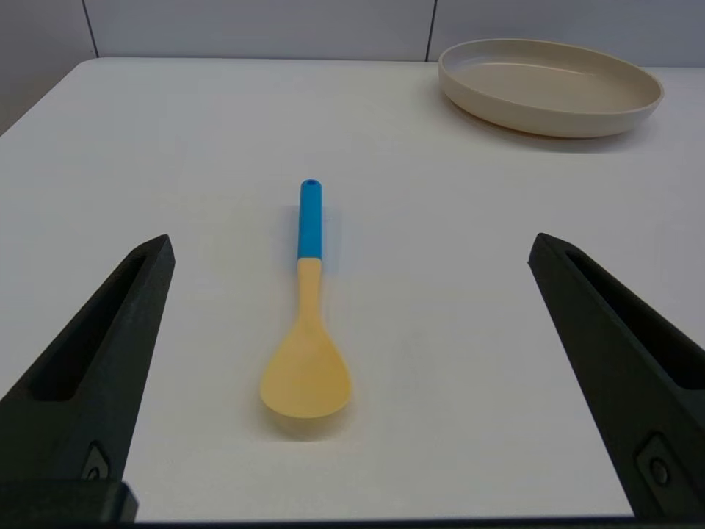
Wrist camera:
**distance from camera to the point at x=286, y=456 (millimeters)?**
196mm

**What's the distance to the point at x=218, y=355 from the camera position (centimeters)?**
23.4cm

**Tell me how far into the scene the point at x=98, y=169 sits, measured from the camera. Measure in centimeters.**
36.3cm

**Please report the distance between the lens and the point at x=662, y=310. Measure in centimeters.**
28.0cm

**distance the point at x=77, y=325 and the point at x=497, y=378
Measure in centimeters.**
19.9cm

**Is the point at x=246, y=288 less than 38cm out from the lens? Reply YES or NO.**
YES

